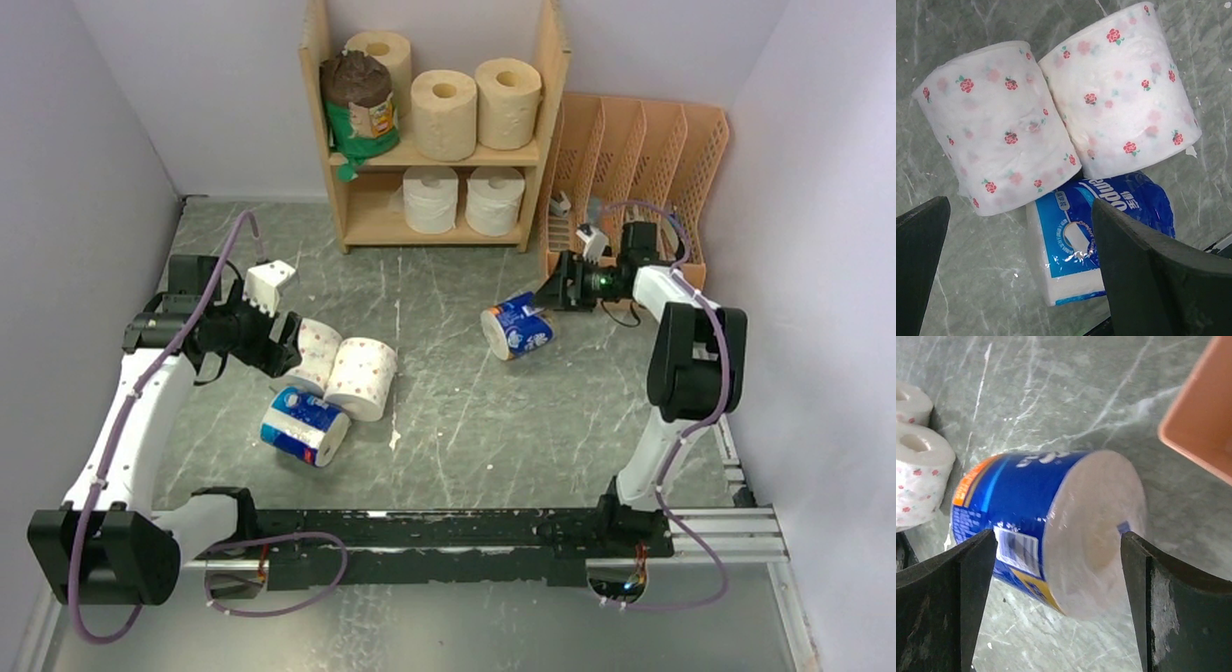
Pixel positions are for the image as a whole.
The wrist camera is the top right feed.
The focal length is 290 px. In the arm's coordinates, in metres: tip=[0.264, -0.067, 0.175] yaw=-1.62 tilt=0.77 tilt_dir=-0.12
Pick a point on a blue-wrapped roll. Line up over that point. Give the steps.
Blue-wrapped roll: at (1079, 241)
Going straight down, the gripper lands at: (1028, 188)
Offset right in the image ≈ 0.039 m
Offset up in the image ≈ -0.042 m
Image right, in the arm's axes = (cos(yaw), sin(yaw)) = (cos(-1.62), sin(-1.62)) = (-0.049, -0.999)
Image up, in the arm's axes = (-sin(yaw), cos(yaw)) = (0.999, -0.049)
Move = offset right * image right + offset up * image up = 0.039 * (-0.049, -0.999) + (-0.042) * (0.999, -0.049) = (-0.044, -0.037) m
Goal = tip + move = (0.264, -0.067) + (-0.044, -0.037) = (0.220, -0.104) m
Length of the move = sqrt((-0.044)^2 + (-0.037)^2) = 0.057 m
Lined up already (within 0.02 m)? 0.057 >= 0.02, so no
